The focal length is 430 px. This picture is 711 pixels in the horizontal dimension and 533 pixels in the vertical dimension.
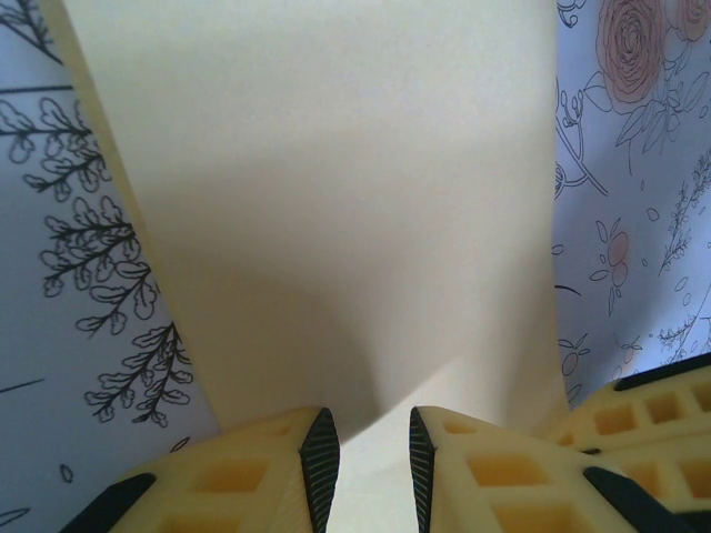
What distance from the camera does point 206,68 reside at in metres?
0.068

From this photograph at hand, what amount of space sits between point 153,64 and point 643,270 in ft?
0.555

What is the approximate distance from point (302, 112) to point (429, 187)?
3.4 cm

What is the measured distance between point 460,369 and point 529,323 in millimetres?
28

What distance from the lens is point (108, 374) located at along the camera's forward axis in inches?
2.69

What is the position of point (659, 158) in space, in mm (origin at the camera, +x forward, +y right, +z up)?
(151, 106, 38)

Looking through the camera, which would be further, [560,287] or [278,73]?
[560,287]

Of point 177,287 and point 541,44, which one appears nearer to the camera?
point 177,287

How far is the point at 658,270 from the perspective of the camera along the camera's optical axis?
166mm

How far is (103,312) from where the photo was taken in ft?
0.218

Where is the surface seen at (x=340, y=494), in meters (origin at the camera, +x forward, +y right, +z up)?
(0.099, -0.004, -0.052)

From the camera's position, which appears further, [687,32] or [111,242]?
[687,32]

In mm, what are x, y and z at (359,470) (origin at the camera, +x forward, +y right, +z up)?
(101, 0, -47)

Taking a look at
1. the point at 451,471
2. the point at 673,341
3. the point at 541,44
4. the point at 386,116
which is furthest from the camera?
the point at 673,341

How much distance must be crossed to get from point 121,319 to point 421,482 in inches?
2.33

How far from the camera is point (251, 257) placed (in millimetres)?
78

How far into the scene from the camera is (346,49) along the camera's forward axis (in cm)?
8.0

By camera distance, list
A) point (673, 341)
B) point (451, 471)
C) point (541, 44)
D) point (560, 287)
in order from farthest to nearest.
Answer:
point (673, 341) → point (560, 287) → point (541, 44) → point (451, 471)

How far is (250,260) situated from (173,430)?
1.29 inches

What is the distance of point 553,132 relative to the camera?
0.384 ft

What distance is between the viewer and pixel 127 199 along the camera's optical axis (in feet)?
0.214

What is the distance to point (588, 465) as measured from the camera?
0.063 meters

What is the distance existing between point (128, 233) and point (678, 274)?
0.200 m
